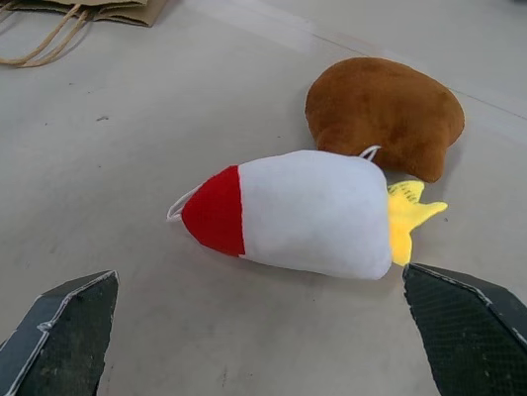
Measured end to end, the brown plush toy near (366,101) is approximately 10 cm.
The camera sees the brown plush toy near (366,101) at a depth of 23 cm.
